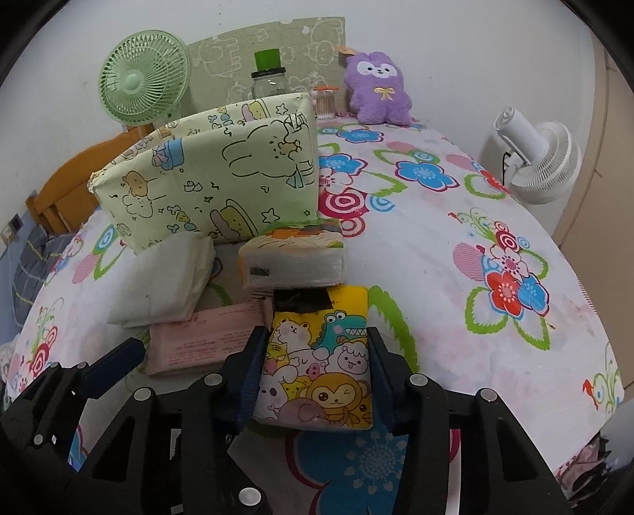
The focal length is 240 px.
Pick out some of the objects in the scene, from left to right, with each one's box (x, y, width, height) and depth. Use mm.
1. light green cartoon storage box: [89, 93, 230, 159], 147 mm
2. pink tissue pack: [145, 299, 127, 75], 128 mm
3. glass jar: [252, 67, 38, 32], 369 mm
4. purple plush toy: [344, 52, 68, 74], 389 mm

